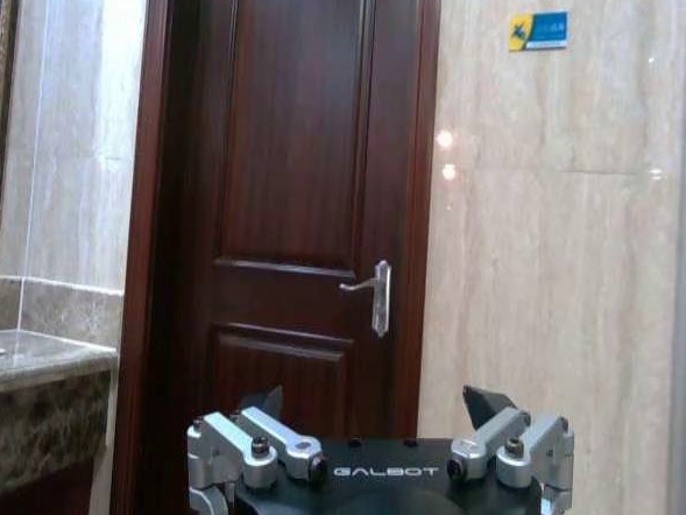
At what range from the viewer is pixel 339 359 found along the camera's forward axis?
104.2cm

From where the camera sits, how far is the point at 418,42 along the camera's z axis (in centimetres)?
94.9

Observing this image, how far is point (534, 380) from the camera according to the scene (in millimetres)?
819

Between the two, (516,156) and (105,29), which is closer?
(516,156)

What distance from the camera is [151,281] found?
109.6 cm

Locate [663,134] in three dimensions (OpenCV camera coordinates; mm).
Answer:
(682, -196, 791)

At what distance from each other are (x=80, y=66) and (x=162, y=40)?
0.316 metres

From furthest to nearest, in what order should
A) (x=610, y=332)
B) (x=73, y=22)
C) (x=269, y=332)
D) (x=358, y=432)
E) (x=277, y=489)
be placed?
(x=73, y=22) > (x=269, y=332) > (x=358, y=432) > (x=610, y=332) > (x=277, y=489)

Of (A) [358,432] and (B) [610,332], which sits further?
(A) [358,432]

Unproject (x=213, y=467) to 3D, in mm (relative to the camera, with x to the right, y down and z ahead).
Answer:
(-50, 61, 147)

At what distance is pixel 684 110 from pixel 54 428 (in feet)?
5.022

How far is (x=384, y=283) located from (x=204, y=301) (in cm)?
55.1

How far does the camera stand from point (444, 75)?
92.8 centimetres

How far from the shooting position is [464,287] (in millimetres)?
872

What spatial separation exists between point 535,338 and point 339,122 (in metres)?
0.656

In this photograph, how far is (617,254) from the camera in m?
0.796

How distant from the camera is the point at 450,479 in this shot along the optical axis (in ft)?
0.404

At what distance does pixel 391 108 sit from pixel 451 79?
0.583ft

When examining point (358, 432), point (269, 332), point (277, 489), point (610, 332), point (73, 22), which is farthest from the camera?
point (73, 22)

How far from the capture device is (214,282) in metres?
1.155

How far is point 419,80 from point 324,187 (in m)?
0.333

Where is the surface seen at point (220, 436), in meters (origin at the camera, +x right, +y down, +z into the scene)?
(-0.045, 0.049, 0.140)
